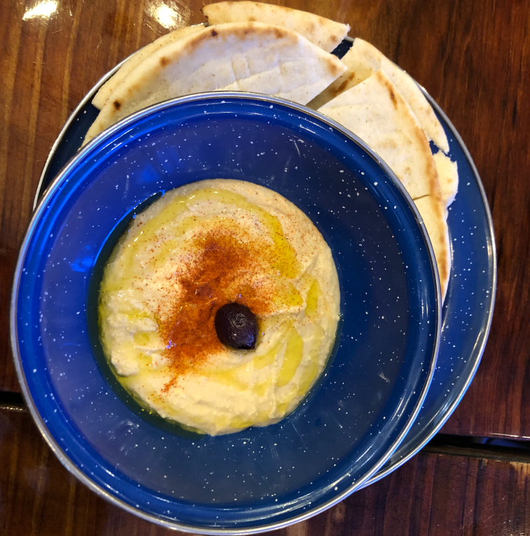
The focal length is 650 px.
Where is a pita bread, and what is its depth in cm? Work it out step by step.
Pixel: (224, 68)
Edge pixels: (107, 100), (332, 54)
Size in pixels = sqrt((332 - 107)^2 + (100 - 54)^2) = 230 px
Physical size ≈ 10.5 cm
Distance = focal length * physical size / size in pixels = 650 * 10.5 / 230 = 29.7 cm
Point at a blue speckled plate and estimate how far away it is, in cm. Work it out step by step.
Pixel: (459, 293)
Edge pixels: (85, 98), (489, 323)
Size in pixels = sqrt((489 - 85)^2 + (323 - 98)^2) = 462 px
Physical size ≈ 22.6 cm
Distance = focal length * physical size / size in pixels = 650 * 22.6 / 462 = 31.8 cm
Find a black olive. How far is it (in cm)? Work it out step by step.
Pixel: (236, 326)
Edge pixels: (222, 305), (252, 349)
Size in pixels = sqrt((252 - 222)^2 + (349 - 305)^2) = 53 px
Physical size ≈ 2.4 cm
Distance = focal length * physical size / size in pixels = 650 * 2.4 / 53 = 29.4 cm
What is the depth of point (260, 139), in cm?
28.1
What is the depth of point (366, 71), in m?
0.310
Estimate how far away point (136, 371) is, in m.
0.302
